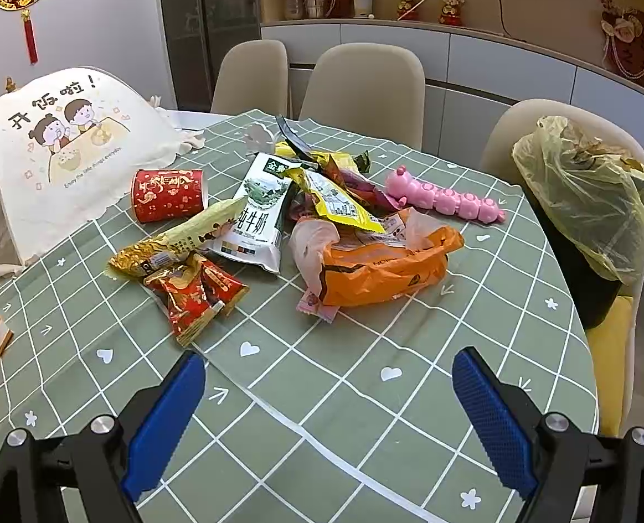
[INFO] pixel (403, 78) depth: 904 mm
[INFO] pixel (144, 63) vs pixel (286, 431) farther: pixel (144, 63)
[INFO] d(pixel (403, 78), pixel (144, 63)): 1623 mm
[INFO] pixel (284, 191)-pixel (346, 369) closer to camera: pixel (346, 369)
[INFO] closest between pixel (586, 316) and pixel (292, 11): pixel (586, 316)
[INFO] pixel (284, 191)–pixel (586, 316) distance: 494 mm
